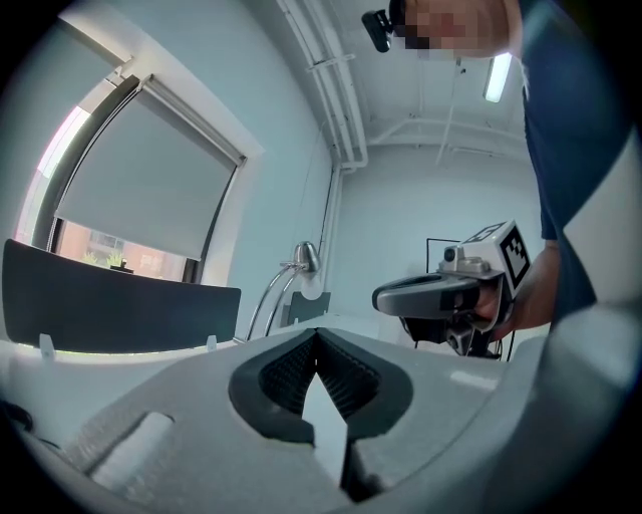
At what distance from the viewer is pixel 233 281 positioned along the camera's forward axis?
653 millimetres

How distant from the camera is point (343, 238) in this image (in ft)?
6.242

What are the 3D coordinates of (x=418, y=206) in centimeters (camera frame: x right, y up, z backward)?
(130.1, 64.8, -174.8)

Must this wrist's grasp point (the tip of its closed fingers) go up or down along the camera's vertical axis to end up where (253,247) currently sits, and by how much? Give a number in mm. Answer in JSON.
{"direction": "up", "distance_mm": 95}

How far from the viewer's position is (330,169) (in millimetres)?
1824

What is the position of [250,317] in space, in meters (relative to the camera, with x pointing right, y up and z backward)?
(-0.392, -0.350, -0.770)

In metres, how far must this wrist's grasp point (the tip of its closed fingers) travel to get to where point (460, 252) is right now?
0.180

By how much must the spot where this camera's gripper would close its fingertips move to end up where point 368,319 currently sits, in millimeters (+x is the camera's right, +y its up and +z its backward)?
(544, -685, -1503)

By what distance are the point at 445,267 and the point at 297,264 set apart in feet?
0.794

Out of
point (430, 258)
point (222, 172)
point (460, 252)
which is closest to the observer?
point (460, 252)

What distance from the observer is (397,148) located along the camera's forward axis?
2033 millimetres

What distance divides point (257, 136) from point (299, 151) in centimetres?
50.3

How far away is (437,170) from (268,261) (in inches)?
103.23

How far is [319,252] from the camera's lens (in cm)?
165.9

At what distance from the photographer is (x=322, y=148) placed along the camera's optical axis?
1.528 metres

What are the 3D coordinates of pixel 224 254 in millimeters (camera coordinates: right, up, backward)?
(-461, 4, -657)

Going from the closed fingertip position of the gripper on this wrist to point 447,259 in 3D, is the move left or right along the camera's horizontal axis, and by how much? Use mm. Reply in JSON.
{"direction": "right", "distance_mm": 156}

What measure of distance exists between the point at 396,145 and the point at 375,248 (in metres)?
1.886

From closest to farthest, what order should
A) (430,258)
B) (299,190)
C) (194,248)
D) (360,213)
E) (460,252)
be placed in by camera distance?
1. (460,252)
2. (194,248)
3. (299,190)
4. (430,258)
5. (360,213)

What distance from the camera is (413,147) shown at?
77.40 inches

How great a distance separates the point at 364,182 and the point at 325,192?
28.64 inches

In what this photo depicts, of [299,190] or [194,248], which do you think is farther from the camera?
[299,190]

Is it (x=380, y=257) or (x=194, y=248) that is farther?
(x=380, y=257)

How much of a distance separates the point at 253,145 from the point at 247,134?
3.20 inches

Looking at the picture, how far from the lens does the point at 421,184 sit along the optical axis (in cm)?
179.5

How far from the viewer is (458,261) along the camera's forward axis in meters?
0.148

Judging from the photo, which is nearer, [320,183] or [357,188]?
[320,183]
